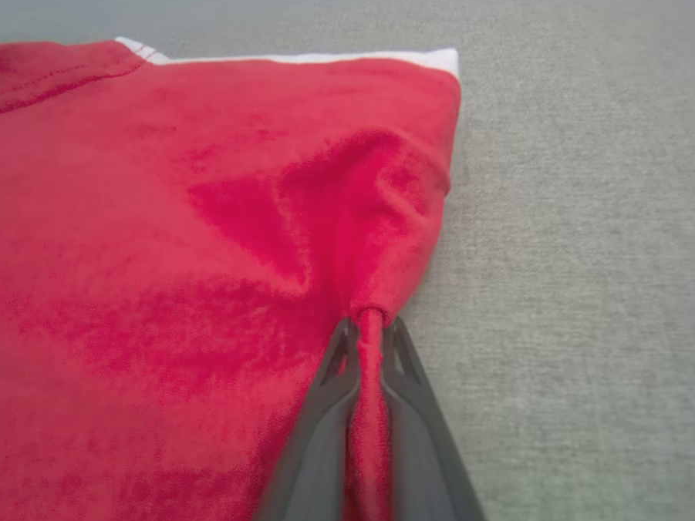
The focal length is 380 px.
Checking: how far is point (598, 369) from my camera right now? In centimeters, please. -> It's 9.0 centimeters away.
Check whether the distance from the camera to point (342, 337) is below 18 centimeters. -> yes
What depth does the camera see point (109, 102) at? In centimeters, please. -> 18.3 centimeters.
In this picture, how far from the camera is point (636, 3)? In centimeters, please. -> About 21.1 centimeters.
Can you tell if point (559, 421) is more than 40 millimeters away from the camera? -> yes
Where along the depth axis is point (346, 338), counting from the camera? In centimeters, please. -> The camera is 8.8 centimeters from point (346, 338).
